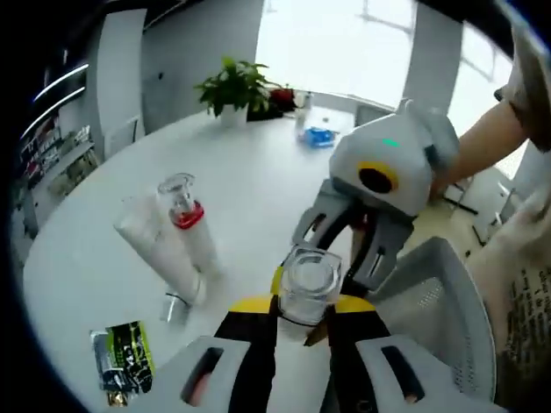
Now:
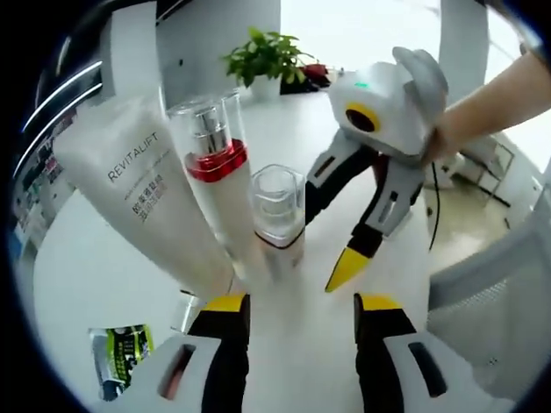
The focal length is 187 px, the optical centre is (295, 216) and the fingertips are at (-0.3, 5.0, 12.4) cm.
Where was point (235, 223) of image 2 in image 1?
[201, 251]
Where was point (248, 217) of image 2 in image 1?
[208, 247]
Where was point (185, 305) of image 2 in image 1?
[169, 303]
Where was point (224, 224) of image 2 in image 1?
[194, 252]
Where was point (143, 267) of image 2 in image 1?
[132, 272]
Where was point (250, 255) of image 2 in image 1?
[211, 269]
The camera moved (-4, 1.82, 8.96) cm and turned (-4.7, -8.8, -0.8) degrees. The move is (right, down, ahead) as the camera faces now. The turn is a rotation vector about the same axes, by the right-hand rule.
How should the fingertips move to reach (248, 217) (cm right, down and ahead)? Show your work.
Same point in image 1: (208, 247)
Lens distortion: too large to triangulate
Depth by eye ≈ 14.2 cm
Right of the camera = (x - centre x) * depth / focal length = (248 - 295) * 14.2 / 187 = -3.6 cm
Down from the camera = (y - centre y) * depth / focal length = (217 - 216) * 14.2 / 187 = 0.1 cm
Offset = (right, down, depth) - fingertips = (-3.6, 0.1, 14.2) - (-0.3, 5.0, 12.4) = (-3.3, -4.9, 1.8) cm
Between the fingers? no
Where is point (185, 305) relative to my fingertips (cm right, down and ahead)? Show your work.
Same point in image 1: (169, 303)
Lens distortion: too large to triangulate
Depth by eye ≈ 15.7 cm
Right of the camera ≈ -11.9 cm
Down from the camera ≈ 9.6 cm
Offset = (right, down, depth) - fingertips = (-11.9, 9.6, 15.7) - (-0.3, 5.0, 12.4) = (-11.6, 4.6, 3.3) cm
Between the fingers? no
